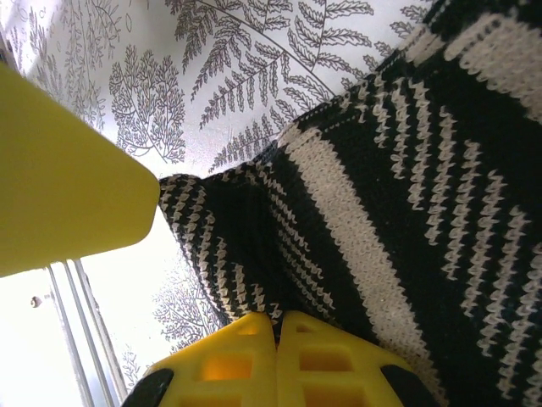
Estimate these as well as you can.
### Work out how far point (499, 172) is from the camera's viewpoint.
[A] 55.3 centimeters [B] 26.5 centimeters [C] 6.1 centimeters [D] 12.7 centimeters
C

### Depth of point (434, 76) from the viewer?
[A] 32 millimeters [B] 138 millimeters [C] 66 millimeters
C

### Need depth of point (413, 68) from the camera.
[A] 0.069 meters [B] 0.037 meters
A

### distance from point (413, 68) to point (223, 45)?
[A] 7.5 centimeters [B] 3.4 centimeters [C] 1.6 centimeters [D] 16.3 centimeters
A

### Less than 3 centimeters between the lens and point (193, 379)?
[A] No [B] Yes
A

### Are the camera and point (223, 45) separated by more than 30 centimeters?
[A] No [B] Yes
A

